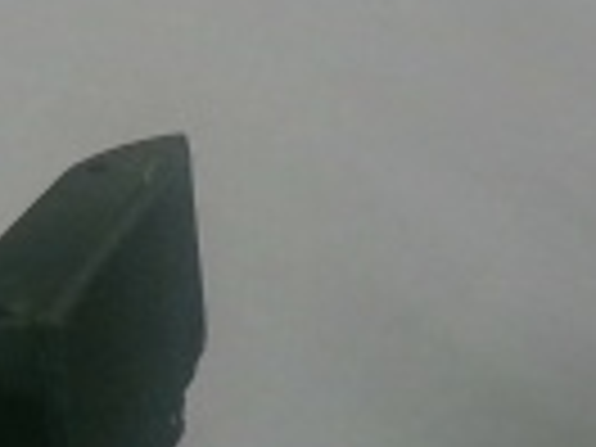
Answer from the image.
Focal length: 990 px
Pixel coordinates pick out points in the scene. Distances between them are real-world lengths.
How far would I have to move to get from the spot at pixel (169, 69) to the spot at pixel (56, 318) in a straight line? Answer in a sentence. Answer: From the spot at pixel (169, 69) to the spot at pixel (56, 318) it is 103 millimeters.
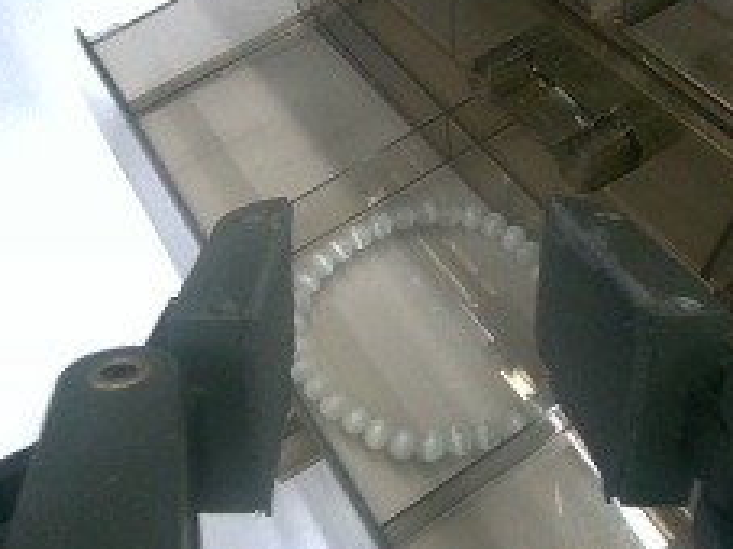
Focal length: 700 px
How far would I have to move to get from the spot at pixel (175, 27) to the spot at pixel (473, 37) in a straight line? Answer in a sentence. Answer: From the spot at pixel (175, 27) to the spot at pixel (473, 37) it is 92 millimeters.
